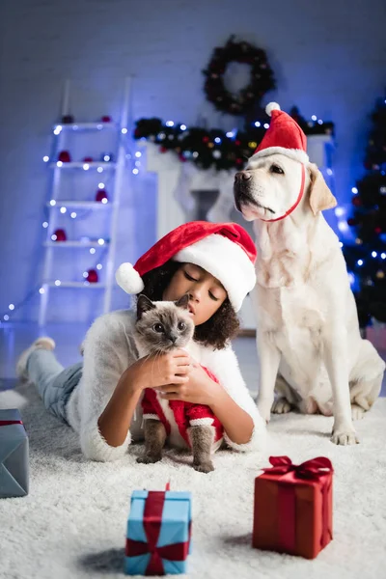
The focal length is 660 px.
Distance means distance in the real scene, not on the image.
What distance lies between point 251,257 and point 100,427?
65 centimetres

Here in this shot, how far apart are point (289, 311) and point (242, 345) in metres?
2.69

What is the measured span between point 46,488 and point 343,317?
45.0 inches

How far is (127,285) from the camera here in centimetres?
174

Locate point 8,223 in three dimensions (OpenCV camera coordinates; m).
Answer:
(-1.86, -0.66, 6.63)

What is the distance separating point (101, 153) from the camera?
638 cm

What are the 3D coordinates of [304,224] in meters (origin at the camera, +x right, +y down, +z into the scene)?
(0.38, -0.22, 2.23)

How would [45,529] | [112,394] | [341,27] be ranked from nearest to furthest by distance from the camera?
[45,529]
[112,394]
[341,27]

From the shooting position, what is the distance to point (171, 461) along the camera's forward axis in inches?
68.7

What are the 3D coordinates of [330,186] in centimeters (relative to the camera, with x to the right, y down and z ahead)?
(123, -92, 591)

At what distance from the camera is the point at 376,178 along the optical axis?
5.14m

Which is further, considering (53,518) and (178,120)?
(178,120)

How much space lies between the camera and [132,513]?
1.09m

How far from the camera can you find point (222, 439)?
188 cm

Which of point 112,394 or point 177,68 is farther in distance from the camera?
point 177,68

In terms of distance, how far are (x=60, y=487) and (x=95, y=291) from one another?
4.93m

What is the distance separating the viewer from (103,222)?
6422 mm

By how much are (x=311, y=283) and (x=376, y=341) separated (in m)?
2.90

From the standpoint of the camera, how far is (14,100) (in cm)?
662

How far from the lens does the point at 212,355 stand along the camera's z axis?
189 centimetres

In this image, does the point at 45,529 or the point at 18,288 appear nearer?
the point at 45,529

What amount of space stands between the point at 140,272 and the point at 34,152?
5131 mm

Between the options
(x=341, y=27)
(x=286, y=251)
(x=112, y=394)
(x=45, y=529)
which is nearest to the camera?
(x=45, y=529)
